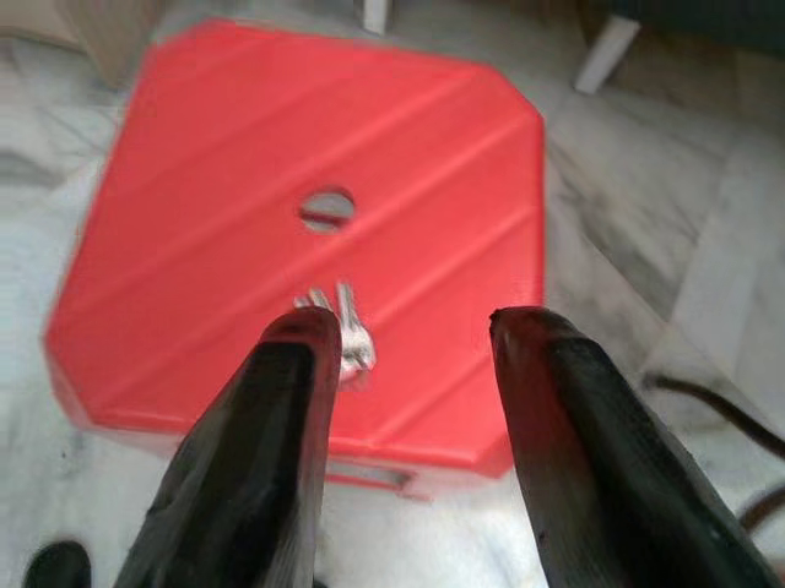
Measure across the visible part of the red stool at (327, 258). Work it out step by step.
Real size ≈ 25.7 cm
Opposite edges: (90, 215), (541, 297)
Size in pixels = √((541 − 90)² + (297 − 215)²) = 458 px
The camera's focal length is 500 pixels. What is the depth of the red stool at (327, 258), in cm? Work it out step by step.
Distance from the camera = focal length × real size / size in pixels = 500 × 25.7 / 458 = 28.1 cm
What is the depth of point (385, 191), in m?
0.29
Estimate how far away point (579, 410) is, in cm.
6.3
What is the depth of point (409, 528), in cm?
63.3
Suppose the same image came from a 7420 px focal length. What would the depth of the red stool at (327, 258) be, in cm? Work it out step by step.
Distance from the camera = focal length × real size / size in pixels = 7420 × 25.7 / 458 = 416.4 cm
